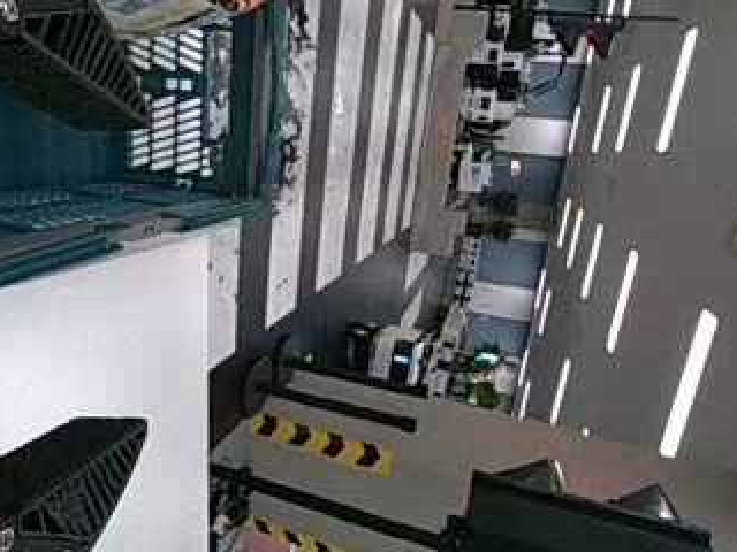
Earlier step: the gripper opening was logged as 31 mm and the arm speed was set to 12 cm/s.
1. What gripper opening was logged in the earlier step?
The gripper opening was logged as 31 mm.
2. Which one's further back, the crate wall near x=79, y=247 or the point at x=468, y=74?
The point at x=468, y=74.
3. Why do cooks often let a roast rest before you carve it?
Resting helps the meat keep its juices when it is cut.
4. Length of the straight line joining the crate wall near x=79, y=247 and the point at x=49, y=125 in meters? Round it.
0.2 m.
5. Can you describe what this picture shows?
It is a sideways view of a large indoor space, with a teal plastic crate and a white surface close to your two black gripper fingers, and a striped crossing on the floor beyond.
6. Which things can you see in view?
I can see a teal crate, a white surface, black gripper fingers, floor stripes, yellow and black chevron strips, dark posts, plants and ceiling lights.
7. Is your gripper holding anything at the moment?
No, the fingers are apart and nothing is held between them.
